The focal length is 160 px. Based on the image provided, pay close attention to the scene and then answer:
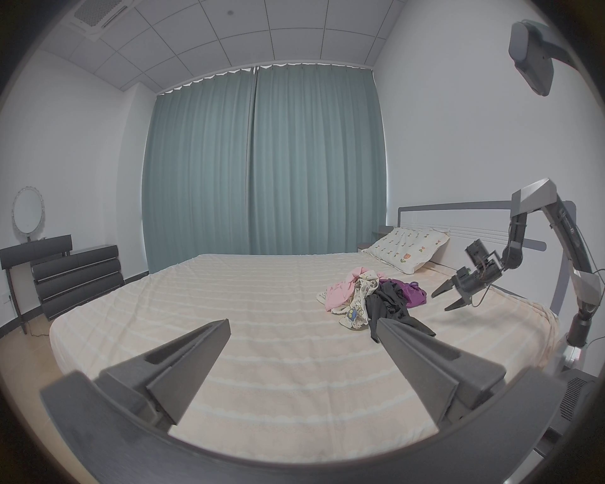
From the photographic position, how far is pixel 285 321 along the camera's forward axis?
514mm

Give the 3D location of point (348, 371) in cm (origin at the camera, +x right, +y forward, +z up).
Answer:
(10.6, 30.7, -29.6)

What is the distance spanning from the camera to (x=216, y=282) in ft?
2.721

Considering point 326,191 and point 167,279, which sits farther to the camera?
point 326,191

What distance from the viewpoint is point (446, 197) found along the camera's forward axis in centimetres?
88.5

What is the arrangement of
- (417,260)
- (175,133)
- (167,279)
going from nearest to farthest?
1. (167,279)
2. (417,260)
3. (175,133)

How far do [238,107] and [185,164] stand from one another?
982 millimetres

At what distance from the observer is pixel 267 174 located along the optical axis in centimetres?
174.9

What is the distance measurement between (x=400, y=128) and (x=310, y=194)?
121.8cm

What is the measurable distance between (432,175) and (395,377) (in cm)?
136.9

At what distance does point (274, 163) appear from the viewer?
173.4 cm

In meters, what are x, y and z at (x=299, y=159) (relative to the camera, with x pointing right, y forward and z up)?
(-0.031, 1.731, 0.925)

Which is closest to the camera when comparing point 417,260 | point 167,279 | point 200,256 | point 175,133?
point 167,279

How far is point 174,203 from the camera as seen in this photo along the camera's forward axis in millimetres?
1780

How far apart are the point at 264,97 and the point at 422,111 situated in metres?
1.776

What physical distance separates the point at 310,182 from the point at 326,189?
0.635ft

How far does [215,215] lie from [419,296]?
203.6 centimetres

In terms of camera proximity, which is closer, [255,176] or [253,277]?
[253,277]

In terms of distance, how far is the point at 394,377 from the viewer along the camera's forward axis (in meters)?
0.267

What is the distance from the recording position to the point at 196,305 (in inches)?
22.45

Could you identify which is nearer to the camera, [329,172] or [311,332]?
[311,332]

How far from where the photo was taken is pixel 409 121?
115.3 centimetres

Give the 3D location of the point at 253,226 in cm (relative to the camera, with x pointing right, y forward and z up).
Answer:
(-55.0, 182.6, 18.1)
